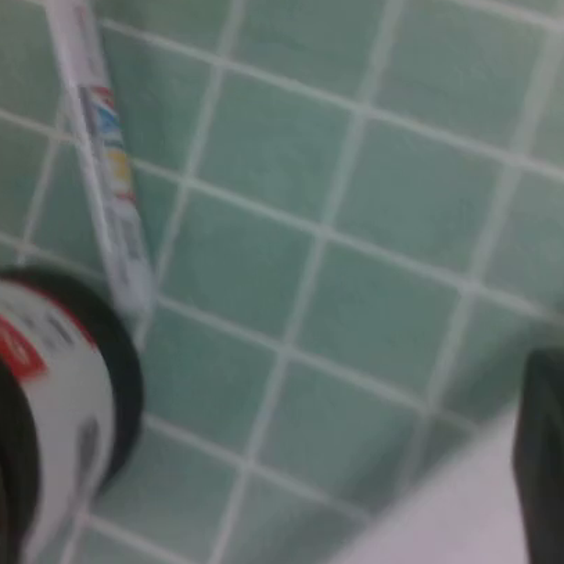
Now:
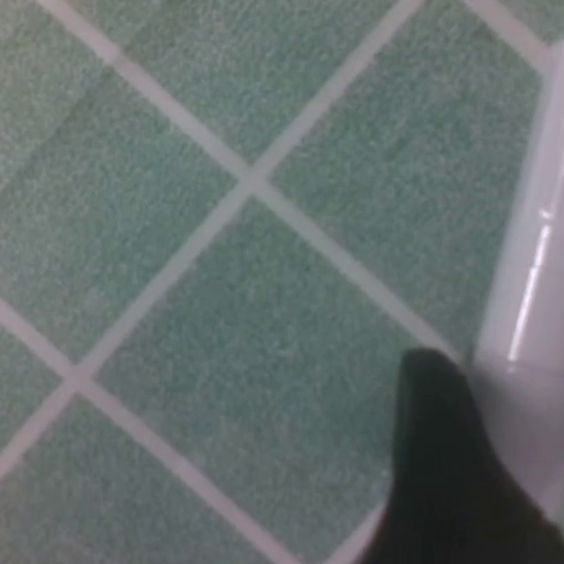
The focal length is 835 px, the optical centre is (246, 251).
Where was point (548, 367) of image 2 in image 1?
out of view
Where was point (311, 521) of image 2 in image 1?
[45, 108]
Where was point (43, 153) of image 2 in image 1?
out of view
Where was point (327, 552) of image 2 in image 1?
[56, 118]
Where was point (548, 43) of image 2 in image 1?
out of view
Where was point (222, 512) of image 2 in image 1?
[9, 120]
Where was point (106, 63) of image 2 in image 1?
out of view
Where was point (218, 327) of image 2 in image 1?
out of view
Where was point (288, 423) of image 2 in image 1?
[19, 70]
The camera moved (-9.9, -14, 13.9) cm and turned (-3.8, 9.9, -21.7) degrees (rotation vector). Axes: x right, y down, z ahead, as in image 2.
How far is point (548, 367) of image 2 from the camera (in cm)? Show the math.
Match in image 1: out of view, so can't triangulate
Depth by eye ≈ 11.2 cm
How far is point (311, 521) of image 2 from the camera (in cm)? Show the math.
Match in image 1: (45, 108)
Lens distortion: small
Without the rotation = (45, 108) rotated by (3.8, -9.9, 21.7) degrees = (-32, -55)
Shift in y = -55 − 521 = -576 px
Pixels from centre = -55 − 251 = -306 px
Depth = (focal length × move down − pixels from centre × move ahead) / shift = (835 × (-14) − (-306) × 13.9) / (-576) = (-11690 − (-4253.4)) / (-576) = -7436.6 / (-576) = 12.9 cm
